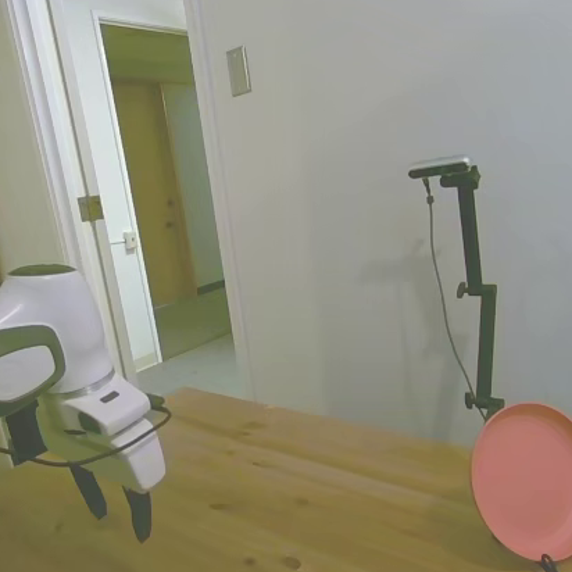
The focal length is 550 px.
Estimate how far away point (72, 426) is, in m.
0.60
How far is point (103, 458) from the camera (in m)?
0.63
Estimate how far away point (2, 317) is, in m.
0.53
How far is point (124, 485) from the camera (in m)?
0.64
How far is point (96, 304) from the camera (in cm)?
60.3
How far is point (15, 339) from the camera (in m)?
0.52
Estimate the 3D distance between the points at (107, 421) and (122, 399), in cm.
3.6
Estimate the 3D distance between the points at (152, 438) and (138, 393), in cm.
5.2
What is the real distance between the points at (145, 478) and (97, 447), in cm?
7.5
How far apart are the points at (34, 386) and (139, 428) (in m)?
0.12
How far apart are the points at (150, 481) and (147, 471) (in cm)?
1.3
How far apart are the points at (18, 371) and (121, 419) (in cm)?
11.7
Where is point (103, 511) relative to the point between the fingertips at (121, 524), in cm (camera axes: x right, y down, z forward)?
-3.1, -0.8, 2.4
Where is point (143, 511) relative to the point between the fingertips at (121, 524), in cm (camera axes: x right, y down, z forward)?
3.9, -3.2, -4.5
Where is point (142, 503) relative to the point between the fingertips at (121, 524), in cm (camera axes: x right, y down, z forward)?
3.9, -4.4, -5.2
